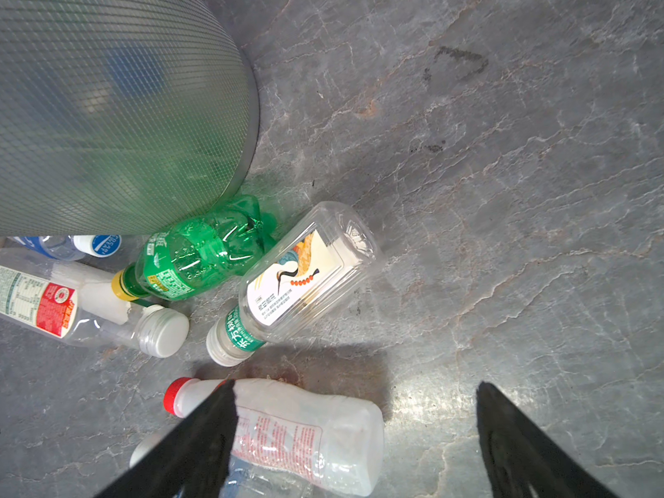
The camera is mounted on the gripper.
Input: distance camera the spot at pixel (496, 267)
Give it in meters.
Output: 0.206 meters.
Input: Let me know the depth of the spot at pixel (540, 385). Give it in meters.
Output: 0.196 meters.
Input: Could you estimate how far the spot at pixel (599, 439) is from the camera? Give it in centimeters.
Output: 18.4 centimeters.
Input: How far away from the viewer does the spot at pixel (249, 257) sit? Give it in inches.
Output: 8.9 inches.
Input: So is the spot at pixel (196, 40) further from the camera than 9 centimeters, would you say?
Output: Yes.
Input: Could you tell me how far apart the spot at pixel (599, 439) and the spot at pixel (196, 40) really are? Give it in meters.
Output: 0.389 meters.
